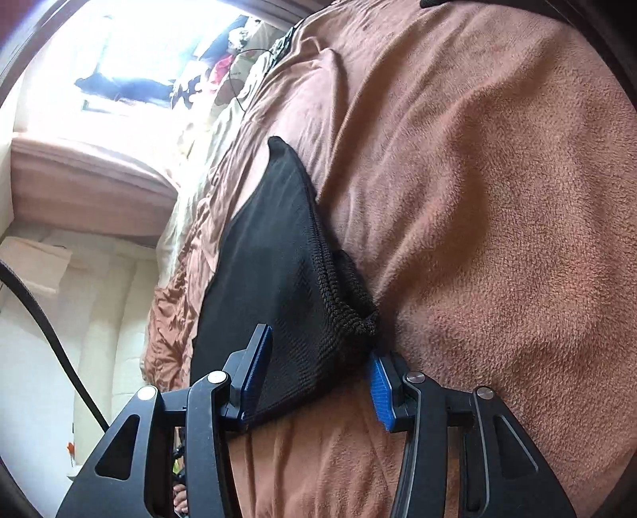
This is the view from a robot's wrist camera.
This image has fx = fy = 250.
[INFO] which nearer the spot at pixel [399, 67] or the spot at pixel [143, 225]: spot at pixel [399, 67]
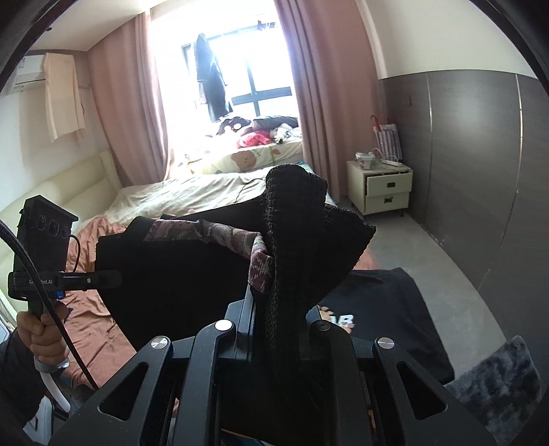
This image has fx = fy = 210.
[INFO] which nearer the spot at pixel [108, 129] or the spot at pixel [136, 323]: spot at pixel [136, 323]
